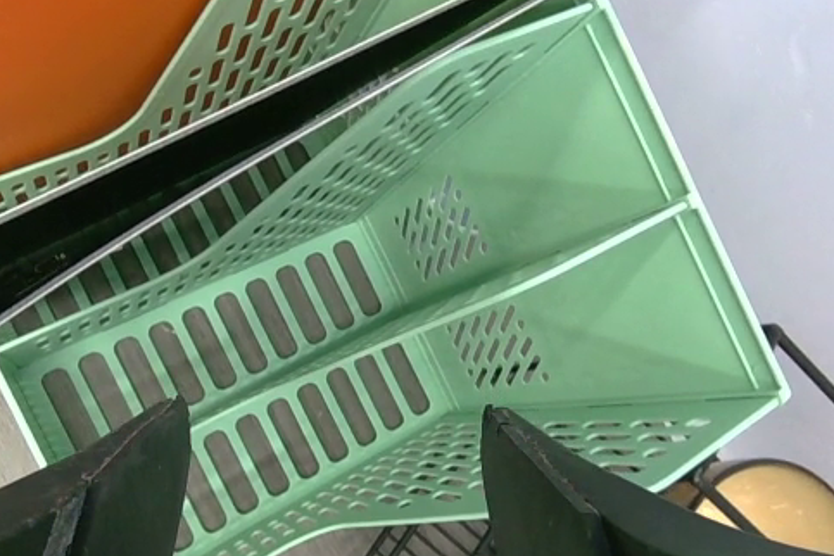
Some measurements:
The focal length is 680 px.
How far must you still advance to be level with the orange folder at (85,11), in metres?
I'd say 0.163 metres.

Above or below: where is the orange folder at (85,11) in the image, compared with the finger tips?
In the image, the orange folder at (85,11) is above the finger tips.

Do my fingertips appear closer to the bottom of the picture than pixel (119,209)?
Yes.

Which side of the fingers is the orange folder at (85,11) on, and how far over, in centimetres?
9.2 centimetres left, roughly.

